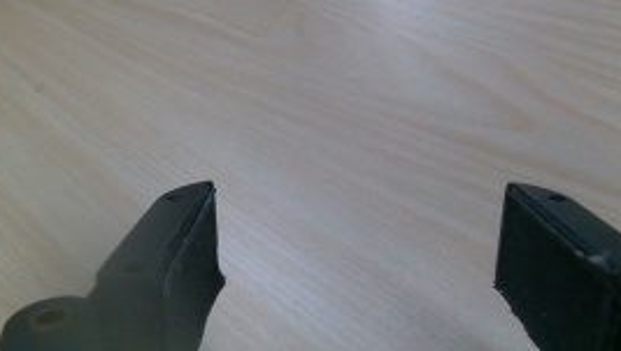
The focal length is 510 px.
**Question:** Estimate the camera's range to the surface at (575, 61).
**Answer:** Roughly 0.189 m

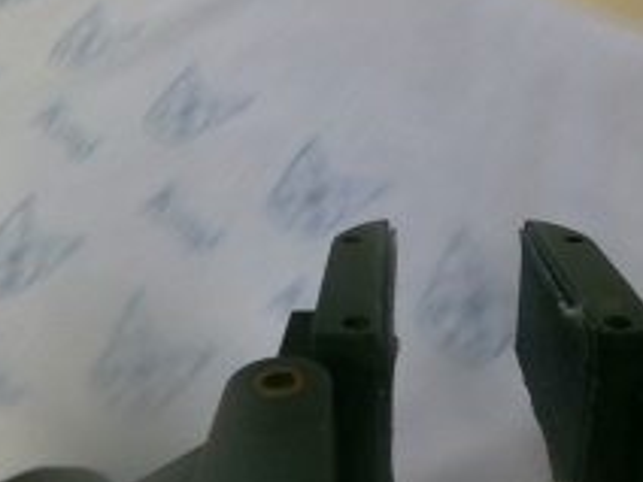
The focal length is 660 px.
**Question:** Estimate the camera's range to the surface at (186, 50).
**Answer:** Roughly 0.231 m

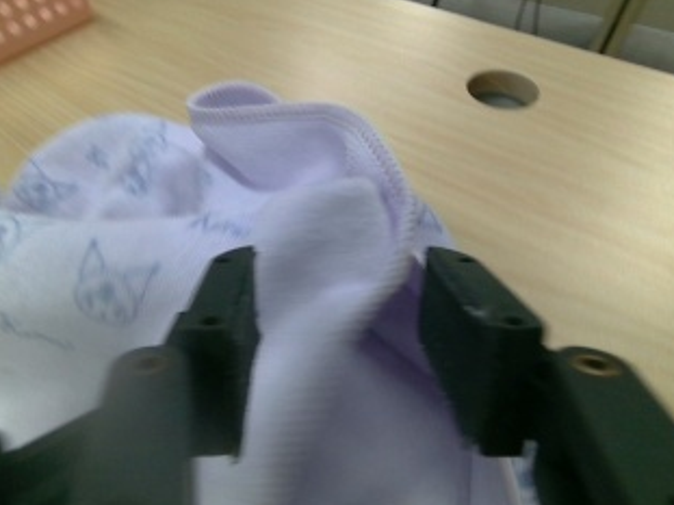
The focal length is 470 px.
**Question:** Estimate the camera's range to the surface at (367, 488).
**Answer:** Roughly 0.170 m

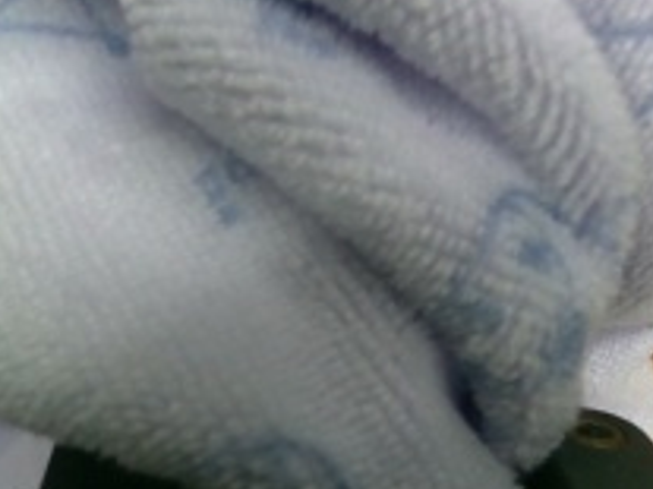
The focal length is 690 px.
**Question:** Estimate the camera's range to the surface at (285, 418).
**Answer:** Roughly 0.060 m

